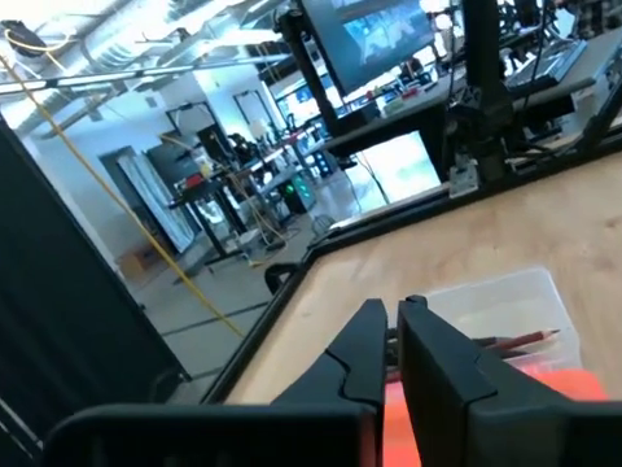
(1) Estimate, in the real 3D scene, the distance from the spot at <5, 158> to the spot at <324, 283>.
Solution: 7 ft.
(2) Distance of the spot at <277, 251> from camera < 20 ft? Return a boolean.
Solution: True
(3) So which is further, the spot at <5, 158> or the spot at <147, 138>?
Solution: The spot at <147, 138>.
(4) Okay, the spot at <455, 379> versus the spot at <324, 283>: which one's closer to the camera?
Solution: The spot at <455, 379>.
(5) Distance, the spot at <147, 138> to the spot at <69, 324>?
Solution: 9 ft.
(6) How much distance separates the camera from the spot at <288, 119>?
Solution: 15 ft.
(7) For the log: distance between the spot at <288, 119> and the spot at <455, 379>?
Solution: 15 ft.
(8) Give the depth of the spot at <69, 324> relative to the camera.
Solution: 6 ft.
